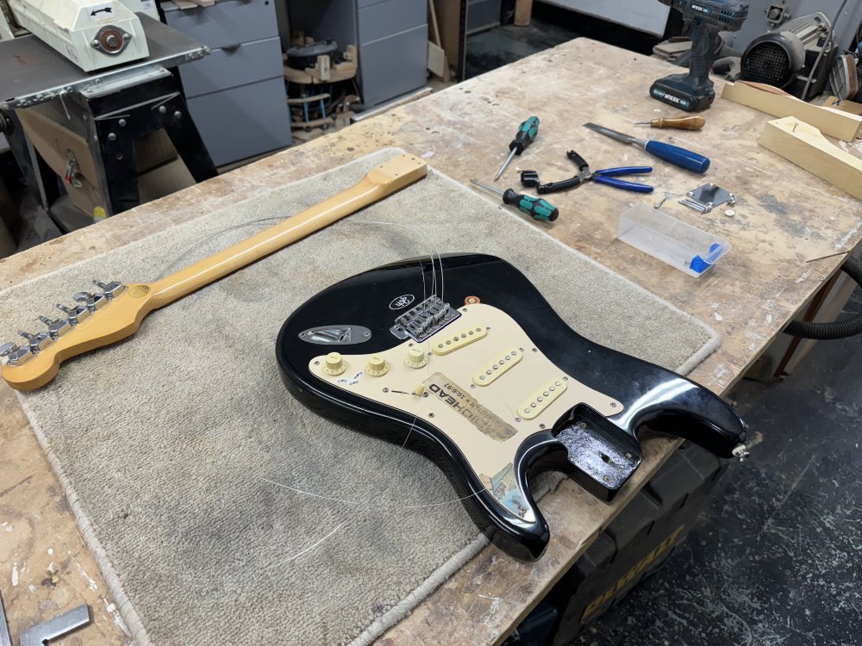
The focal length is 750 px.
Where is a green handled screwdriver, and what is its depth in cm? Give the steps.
Position in the image: (525, 203)
Endpoints: (470, 180), (559, 216)
Size in pixels = √((559 - 470)² + (216 - 180)²) = 96 px
True size ≈ 12.4 cm
Distance from the camera = focal length × true size / size in pixels = 750 × 12.4 / 96 = 96.9 cm
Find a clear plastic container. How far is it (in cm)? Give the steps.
Position in the image: (671, 240)
Endpoints: (620, 219), (718, 258)
Size in pixels = √((718 - 620)² + (258 - 219)²) = 105 px
True size ≈ 13.2 cm
Distance from the camera = focal length × true size / size in pixels = 750 × 13.2 / 105 = 94.3 cm
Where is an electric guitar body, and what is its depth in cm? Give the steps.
Position in the image: (490, 386)
Endpoints: (286, 320), (741, 455)
Size in pixels = √((741 - 286)² + (455 - 320)²) = 475 px
True size ≈ 45.9 cm
Distance from the camera = focal length × true size / size in pixels = 750 × 45.9 / 475 = 72.5 cm
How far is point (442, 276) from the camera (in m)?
0.830
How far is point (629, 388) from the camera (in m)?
0.730
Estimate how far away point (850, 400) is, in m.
1.442
